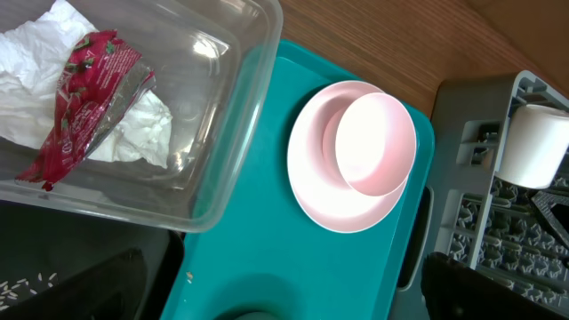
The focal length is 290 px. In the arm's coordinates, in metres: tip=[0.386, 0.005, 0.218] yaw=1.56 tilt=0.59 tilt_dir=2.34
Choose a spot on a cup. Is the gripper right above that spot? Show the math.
Cup: at (538, 132)
Going straight down, the gripper lands at: (209, 197)
Gap right in the image: about 0.377 m
Gap up in the image: about 0.057 m
Image right, in the arm's axes = (cos(yaw), sin(yaw)) = (cos(1.56), sin(1.56)) = (0.011, 1.000)
Image up, in the arm's axes = (-sin(yaw), cos(yaw)) = (-1.000, 0.011)
Move = gap right * image right + gap up * image up = 0.377 * (0.011, 1.000) + 0.057 * (-1.000, 0.011) = (-0.053, 0.378) m
Target = tip + move = (0.386, 0.005) + (-0.053, 0.378) = (0.333, 0.383) m
Length of the move = sqrt((-0.053)^2 + 0.378^2) = 0.382 m
Lined up (within 0.02 m)? 0.382 >= 0.02, so no
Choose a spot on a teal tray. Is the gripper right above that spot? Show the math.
Teal tray: at (271, 265)
Going straight down, the gripper lands at: (209, 197)
Gap right in the image: about 0.090 m
Gap up in the image: about -0.104 m
Image right, in the arm's axes = (cos(yaw), sin(yaw)) = (cos(1.56), sin(1.56)) = (0.011, 1.000)
Image up, in the arm's axes = (-sin(yaw), cos(yaw)) = (-1.000, 0.011)
Move = gap right * image right + gap up * image up = 0.090 * (0.011, 1.000) + (-0.104) * (-1.000, 0.011) = (0.105, 0.089) m
Target = tip + move = (0.386, 0.005) + (0.105, 0.089) = (0.491, 0.094) m
Length of the move = sqrt(0.105^2 + 0.089^2) = 0.138 m
Lined up (within 0.02 m)? 0.138 >= 0.02, so no
